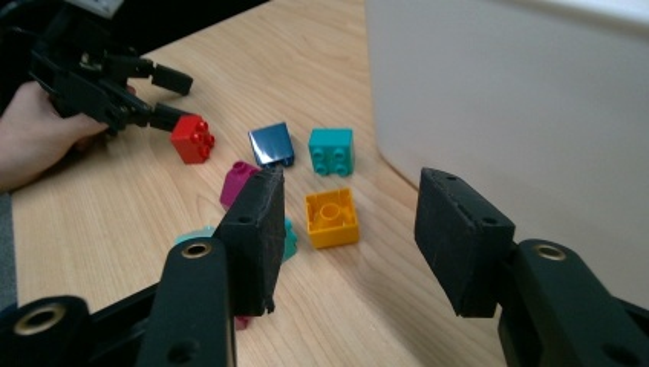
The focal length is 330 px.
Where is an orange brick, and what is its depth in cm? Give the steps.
Pixel: (331, 219)
Edges: (327, 192), (336, 246)
Span in pixels = sqrt((336 - 327)^2 + (246 - 192)^2) = 55 px
Real span ≈ 3.7 cm
Distance = focal length * real span / span in pixels = 330 * 3.7 / 55 = 22.2 cm
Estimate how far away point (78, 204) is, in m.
0.290
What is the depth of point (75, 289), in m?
0.231
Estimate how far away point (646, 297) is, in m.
0.127
